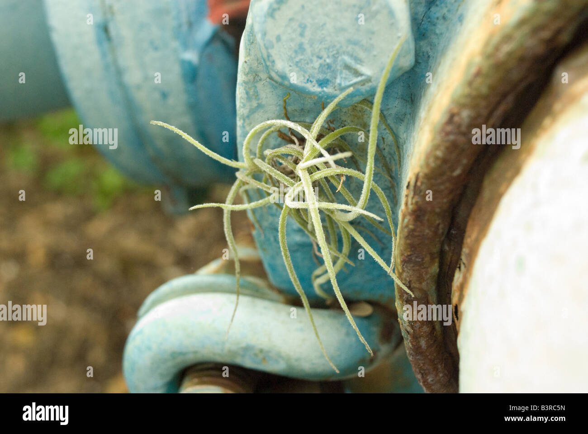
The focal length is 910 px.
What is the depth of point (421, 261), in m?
0.22
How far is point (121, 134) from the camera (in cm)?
32.2
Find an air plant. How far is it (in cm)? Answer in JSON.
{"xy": [299, 179], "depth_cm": 23.9}
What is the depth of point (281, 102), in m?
0.24
